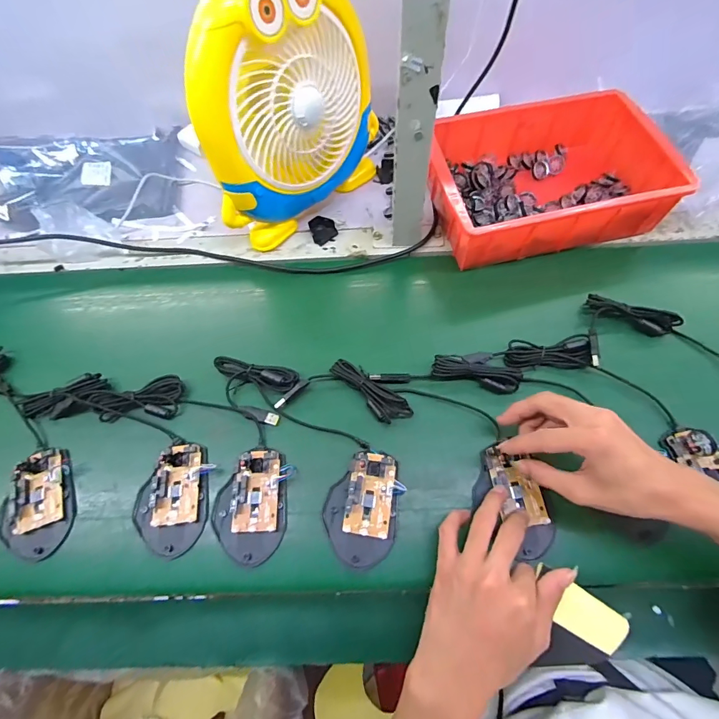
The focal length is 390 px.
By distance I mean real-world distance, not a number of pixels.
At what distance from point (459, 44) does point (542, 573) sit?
64.8 cm

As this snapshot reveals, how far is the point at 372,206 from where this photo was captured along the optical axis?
1.897 ft

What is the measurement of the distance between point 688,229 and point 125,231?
79.1cm

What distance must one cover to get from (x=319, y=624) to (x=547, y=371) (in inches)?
14.29

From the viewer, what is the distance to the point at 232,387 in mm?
453

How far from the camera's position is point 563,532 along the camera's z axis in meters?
0.376

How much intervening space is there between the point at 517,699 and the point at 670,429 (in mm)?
327

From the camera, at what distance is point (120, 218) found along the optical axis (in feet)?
1.886

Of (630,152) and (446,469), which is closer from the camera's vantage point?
(446,469)

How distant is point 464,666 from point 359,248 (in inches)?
18.37

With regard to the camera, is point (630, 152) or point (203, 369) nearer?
point (203, 369)

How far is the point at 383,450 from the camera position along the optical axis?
420 millimetres

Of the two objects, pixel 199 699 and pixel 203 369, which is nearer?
pixel 203 369

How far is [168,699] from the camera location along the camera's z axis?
0.688 m

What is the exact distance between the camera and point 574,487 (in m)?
0.330

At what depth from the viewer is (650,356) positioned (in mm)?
439

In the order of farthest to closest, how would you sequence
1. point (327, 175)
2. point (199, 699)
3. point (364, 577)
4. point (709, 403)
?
point (199, 699) > point (327, 175) > point (709, 403) > point (364, 577)

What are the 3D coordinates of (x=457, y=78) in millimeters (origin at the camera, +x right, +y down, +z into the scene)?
(142, -408, 562)

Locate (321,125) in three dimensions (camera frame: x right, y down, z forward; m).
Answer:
(-0.047, -0.288, 0.477)

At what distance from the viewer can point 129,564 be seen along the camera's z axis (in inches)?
15.01

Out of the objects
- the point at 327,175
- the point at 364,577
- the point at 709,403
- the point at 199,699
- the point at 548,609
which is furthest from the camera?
the point at 199,699

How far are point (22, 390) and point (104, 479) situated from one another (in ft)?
0.521

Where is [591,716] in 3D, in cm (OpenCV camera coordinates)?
(20.1, 30.9, 33.6)
